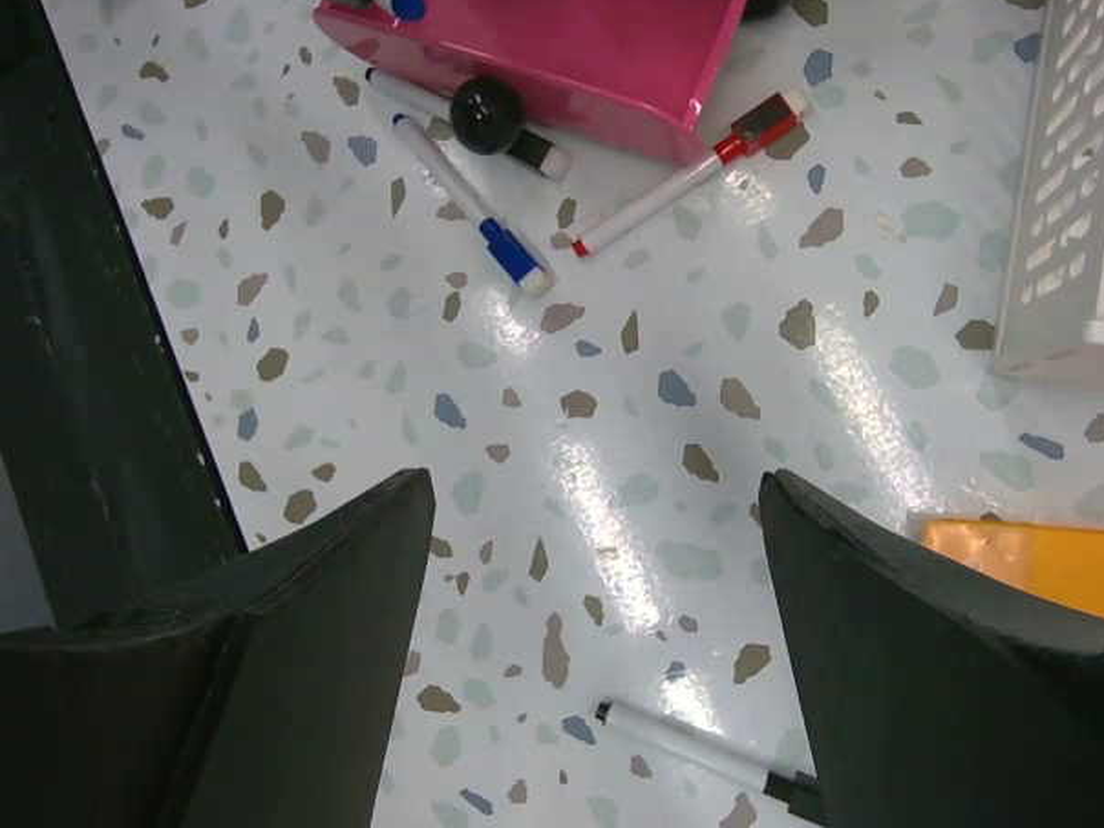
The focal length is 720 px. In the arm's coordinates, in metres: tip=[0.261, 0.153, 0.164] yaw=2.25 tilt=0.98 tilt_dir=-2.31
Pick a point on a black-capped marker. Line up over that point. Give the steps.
Black-capped marker: pixel (704, 748)
Spot straight below the gripper: (682, 475)
Gap right in the picture ≈ 0.007 m
Gap up in the picture ≈ -0.110 m
Picture right, in the arm's axes = (cos(yaw), sin(yaw)) = (cos(2.25), sin(2.25)) = (-0.628, 0.778)
Picture up, in the arm's axes = (-sin(yaw), cos(yaw)) = (-0.778, -0.628)
Move = gap right · picture right + gap up · picture up = 0.007 · (-0.628, 0.778) + (-0.110) · (-0.778, -0.628) = (0.081, 0.075) m
Target = tip + move = (0.261, 0.153) + (0.081, 0.075) = (0.342, 0.228) m
Length of the move = √(0.081² + 0.075²) = 0.110 m
Lined up before the move (within 0.02 m)? 0.110 ≥ 0.02, so no
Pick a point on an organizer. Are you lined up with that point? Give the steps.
Organizer: pixel (585, 26)
Spot straight below the gripper: (682, 475)
Gap right in the picture ≈ -0.037 m
Gap up in the picture ≈ 0.190 m
Picture right, in the arm's axes = (cos(yaw), sin(yaw)) = (cos(2.25), sin(2.25)) = (-0.628, 0.778)
Picture up, in the arm's axes = (-sin(yaw), cos(yaw)) = (-0.778, -0.628)
Move = gap right · picture right + gap up · picture up = -0.037 · (-0.628, 0.778) + 0.190 · (-0.778, -0.628) = (-0.125, -0.148) m
Target = tip + move = (0.261, 0.153) + (-0.125, -0.148) = (0.136, 0.005) m
Length of the move = √((-0.125)² + (-0.148)²) = 0.194 m
Lined up (within 0.02 m)? 0.194 ≥ 0.02, so no
